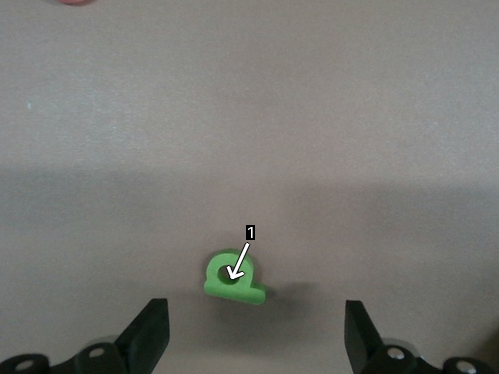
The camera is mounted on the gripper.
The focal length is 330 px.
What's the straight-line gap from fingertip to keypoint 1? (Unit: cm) Keypoint 1 sits 2.7 cm from the gripper's fingertips.
